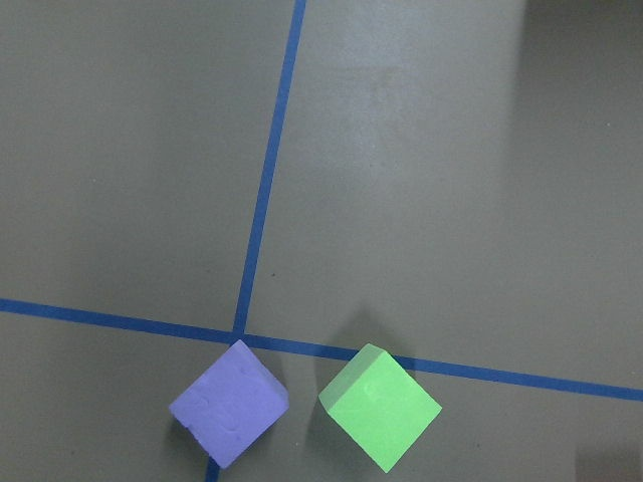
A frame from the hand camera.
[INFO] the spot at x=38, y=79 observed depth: 39.8 centimeters.
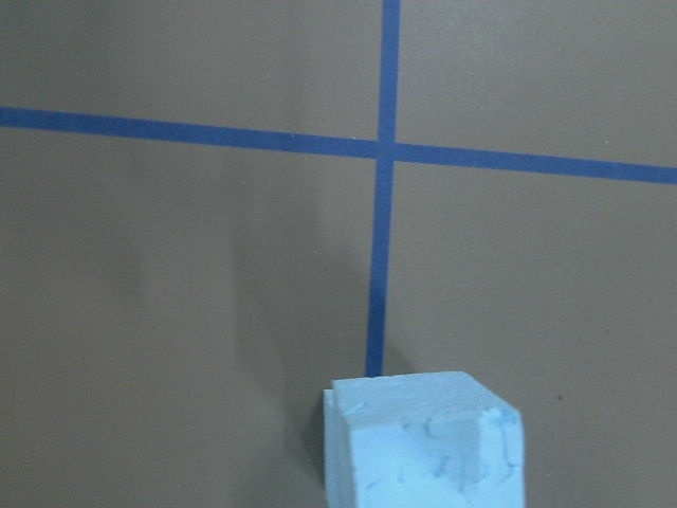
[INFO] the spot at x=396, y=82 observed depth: 27.1 centimeters.
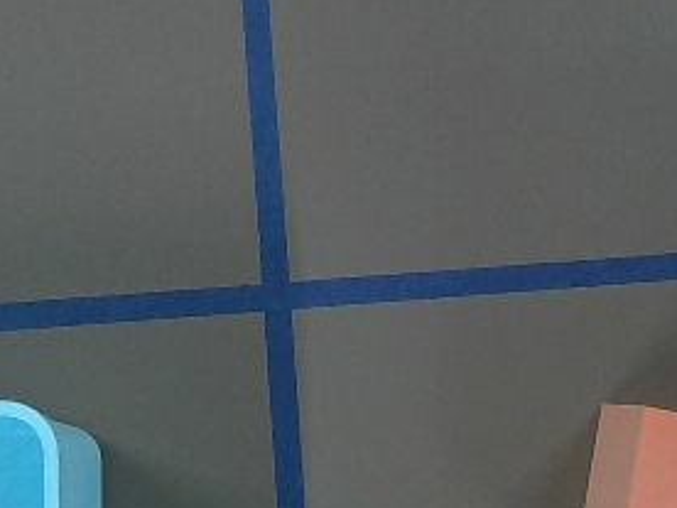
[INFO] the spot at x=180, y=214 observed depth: 41.8 centimeters.
